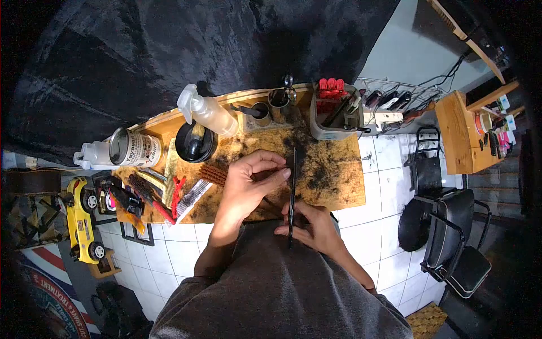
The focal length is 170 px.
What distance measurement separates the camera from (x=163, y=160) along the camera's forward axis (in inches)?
16.17

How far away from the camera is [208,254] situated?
11.13 inches

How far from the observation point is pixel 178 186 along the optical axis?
0.39m

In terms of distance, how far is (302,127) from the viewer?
37.3 cm

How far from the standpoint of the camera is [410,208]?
3.696 feet

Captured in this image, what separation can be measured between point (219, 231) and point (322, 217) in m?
0.17

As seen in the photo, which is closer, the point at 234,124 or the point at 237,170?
the point at 237,170

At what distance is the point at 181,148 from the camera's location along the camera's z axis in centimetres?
36.4

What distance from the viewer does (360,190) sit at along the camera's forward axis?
359mm

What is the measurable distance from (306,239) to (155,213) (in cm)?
40.6

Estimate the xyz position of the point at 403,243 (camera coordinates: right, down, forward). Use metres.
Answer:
(1.234, 0.632, 1.124)

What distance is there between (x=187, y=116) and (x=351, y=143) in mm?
340

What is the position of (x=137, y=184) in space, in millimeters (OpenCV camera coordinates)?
(-385, 31, 405)

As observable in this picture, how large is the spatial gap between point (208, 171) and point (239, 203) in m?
0.15

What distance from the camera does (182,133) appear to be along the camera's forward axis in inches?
14.37

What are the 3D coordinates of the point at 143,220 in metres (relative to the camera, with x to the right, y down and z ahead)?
(-0.376, 0.140, 0.414)

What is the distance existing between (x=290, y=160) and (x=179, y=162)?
0.28 m

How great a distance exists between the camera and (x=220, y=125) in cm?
34.3

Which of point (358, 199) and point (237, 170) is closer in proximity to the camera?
point (237, 170)

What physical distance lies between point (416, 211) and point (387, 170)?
20.17 inches
